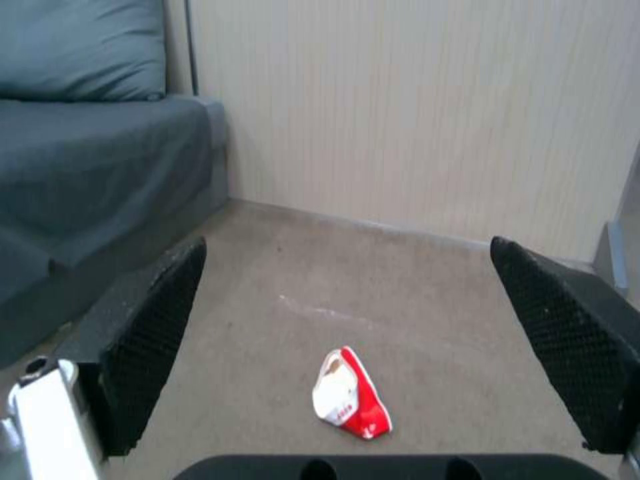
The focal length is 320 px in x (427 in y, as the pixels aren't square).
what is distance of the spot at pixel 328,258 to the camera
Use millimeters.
974
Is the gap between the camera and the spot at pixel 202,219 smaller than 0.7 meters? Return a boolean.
false
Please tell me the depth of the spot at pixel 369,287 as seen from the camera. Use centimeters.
86.7
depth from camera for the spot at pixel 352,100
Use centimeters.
103.7
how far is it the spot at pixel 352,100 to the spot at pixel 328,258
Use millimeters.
387
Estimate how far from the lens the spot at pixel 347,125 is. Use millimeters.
1068
